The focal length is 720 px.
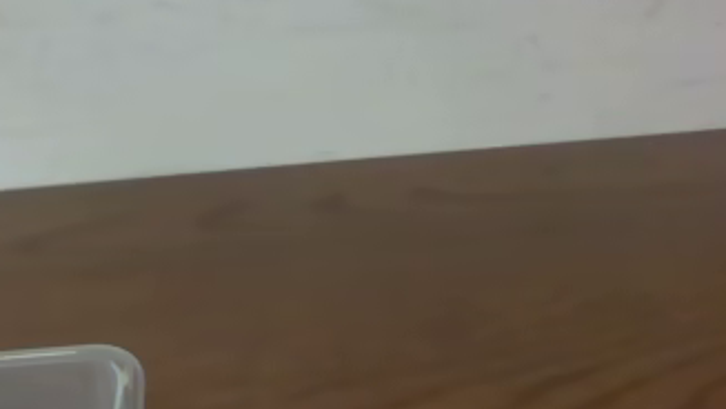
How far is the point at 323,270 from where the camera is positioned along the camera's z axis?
1.549 ft

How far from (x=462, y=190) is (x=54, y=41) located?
0.340 m

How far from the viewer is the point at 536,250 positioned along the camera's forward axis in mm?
497

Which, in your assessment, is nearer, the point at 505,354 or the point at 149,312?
the point at 505,354

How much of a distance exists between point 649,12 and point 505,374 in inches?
14.83

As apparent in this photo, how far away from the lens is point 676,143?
667 millimetres

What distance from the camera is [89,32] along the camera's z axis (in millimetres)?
549

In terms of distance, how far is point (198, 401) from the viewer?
14.08 inches

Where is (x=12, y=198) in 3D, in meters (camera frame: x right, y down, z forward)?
(-0.292, -0.005, 0.574)

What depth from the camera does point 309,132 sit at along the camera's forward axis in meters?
0.616

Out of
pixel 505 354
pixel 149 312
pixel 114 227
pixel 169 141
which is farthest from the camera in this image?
pixel 169 141

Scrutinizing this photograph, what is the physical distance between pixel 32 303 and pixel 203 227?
0.137 metres

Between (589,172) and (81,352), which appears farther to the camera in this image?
(589,172)

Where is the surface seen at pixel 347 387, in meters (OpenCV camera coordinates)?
(-0.008, 0.095, 0.369)

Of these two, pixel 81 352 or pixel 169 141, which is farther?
pixel 169 141

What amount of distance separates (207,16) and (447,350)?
1.063ft

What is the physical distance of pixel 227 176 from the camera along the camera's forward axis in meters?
0.607

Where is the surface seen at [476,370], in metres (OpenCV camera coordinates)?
(0.059, 0.088, 0.384)

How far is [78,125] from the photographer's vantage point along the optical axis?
0.579 m

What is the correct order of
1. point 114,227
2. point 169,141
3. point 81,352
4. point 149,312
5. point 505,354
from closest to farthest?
point 81,352 → point 505,354 → point 149,312 → point 114,227 → point 169,141

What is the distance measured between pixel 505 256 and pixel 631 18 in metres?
0.258

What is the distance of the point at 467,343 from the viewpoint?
0.404 m

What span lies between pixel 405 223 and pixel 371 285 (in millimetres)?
87
